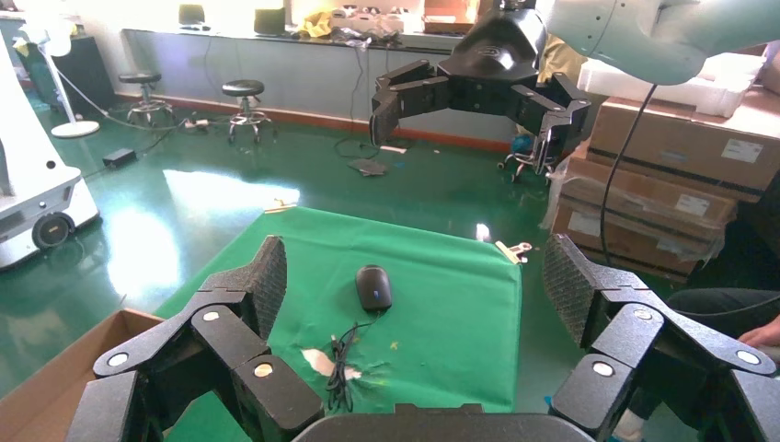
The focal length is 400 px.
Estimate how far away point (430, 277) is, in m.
0.78
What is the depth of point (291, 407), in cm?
7.6
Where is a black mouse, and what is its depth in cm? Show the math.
Pixel: (373, 287)
Edges: (357, 293), (391, 285)
Apparent size = √((391 - 357)² + (293 - 285)²) = 35 px
Real size ≈ 6.2 cm
Distance from the camera = focal length · real size / apparent size = 400 · 6.2 / 35 = 70.9 cm
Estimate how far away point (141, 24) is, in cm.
390.8
